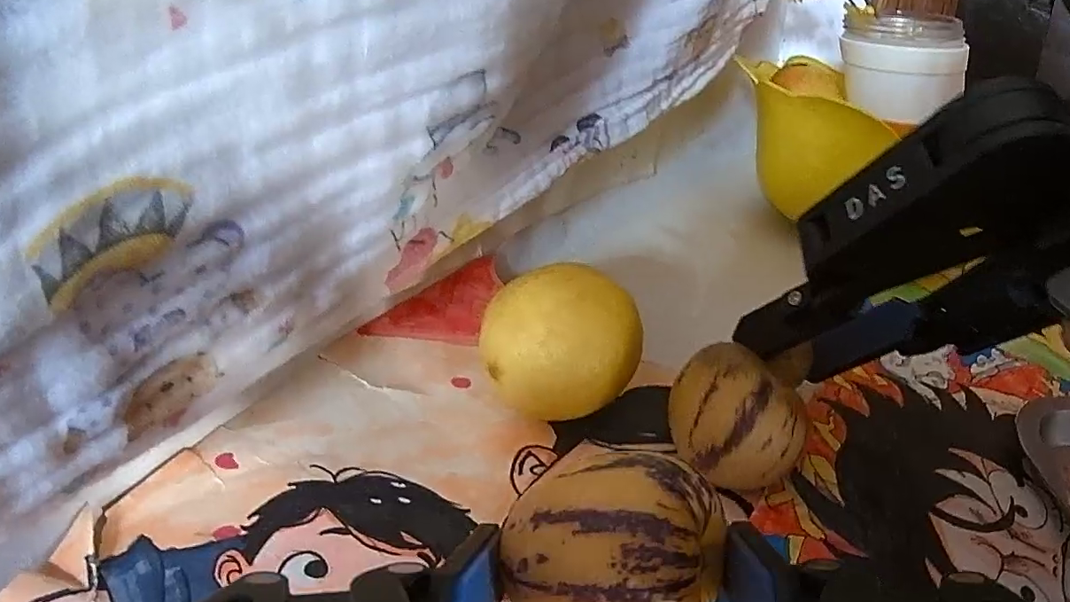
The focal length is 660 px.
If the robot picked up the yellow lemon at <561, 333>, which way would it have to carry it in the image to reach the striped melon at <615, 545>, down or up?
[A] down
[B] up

A

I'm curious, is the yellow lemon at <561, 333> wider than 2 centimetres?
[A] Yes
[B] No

A

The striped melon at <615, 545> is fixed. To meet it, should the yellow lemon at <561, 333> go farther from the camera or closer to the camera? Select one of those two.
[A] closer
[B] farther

A

